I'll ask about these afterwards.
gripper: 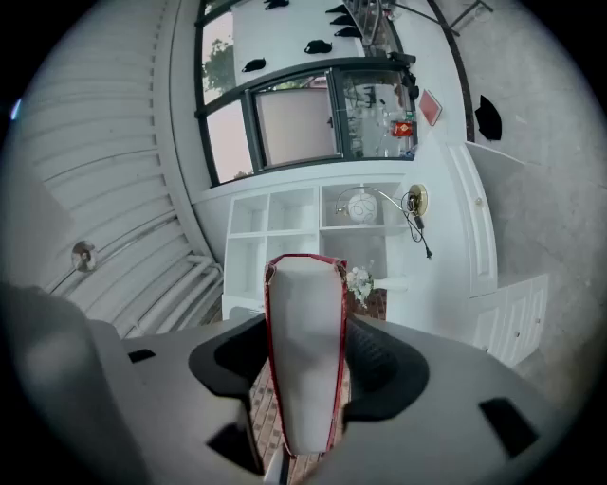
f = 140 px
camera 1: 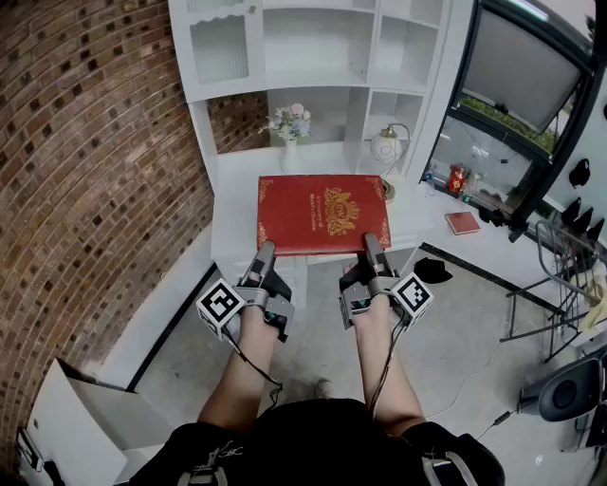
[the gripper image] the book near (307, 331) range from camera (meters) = 0.095
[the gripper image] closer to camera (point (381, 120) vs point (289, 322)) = point (289, 322)
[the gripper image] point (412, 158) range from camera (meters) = 1.072
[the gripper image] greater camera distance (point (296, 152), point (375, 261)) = point (296, 152)
